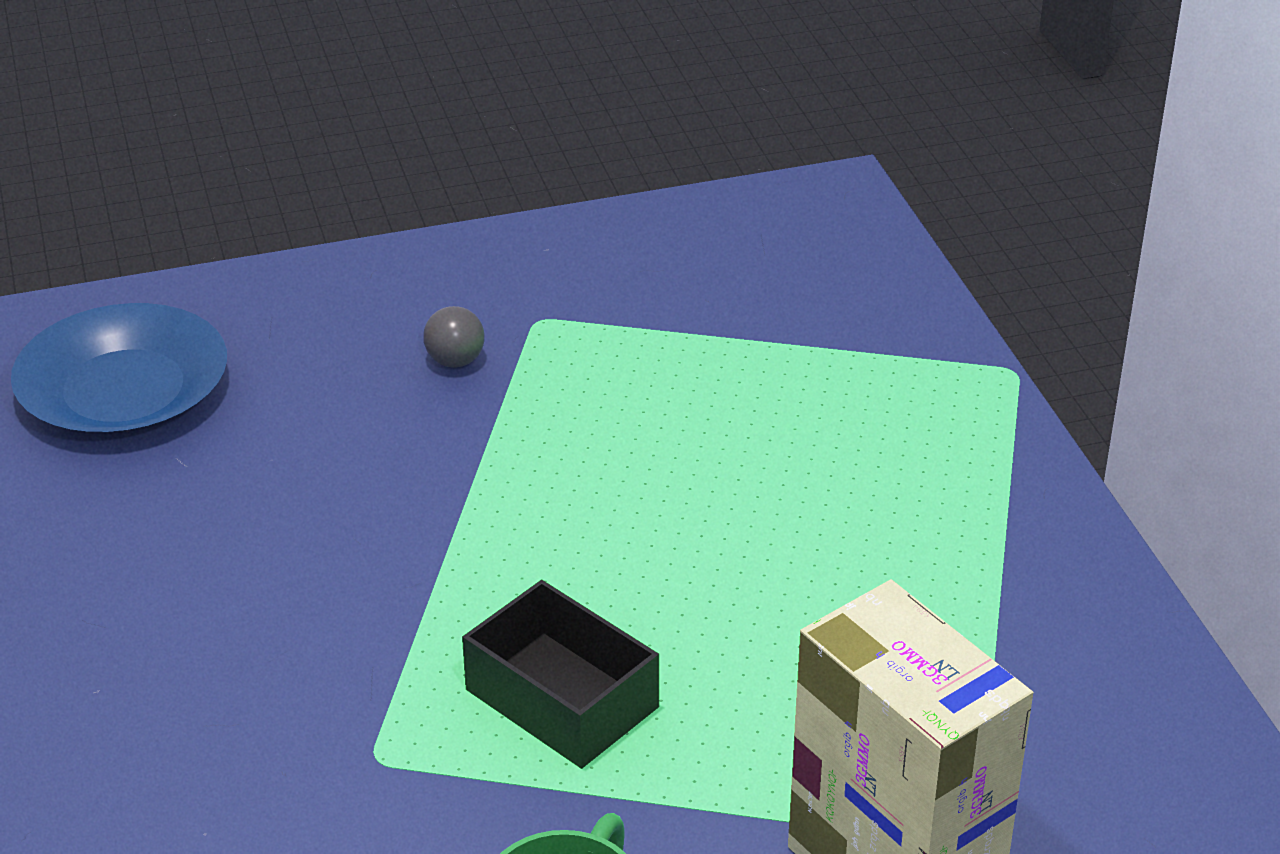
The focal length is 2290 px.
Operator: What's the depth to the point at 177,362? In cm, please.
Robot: 161 cm.
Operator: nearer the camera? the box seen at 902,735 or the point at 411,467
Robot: The box seen at 902,735.
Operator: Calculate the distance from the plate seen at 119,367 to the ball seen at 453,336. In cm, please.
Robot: 24 cm.
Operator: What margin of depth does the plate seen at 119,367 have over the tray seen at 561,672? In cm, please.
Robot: 24 cm.
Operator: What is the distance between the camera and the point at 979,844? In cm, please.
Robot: 118 cm.
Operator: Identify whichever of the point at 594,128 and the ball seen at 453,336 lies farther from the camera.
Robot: The point at 594,128.
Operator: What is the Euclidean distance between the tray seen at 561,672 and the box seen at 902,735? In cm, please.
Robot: 30 cm.
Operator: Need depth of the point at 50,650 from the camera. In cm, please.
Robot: 139 cm.
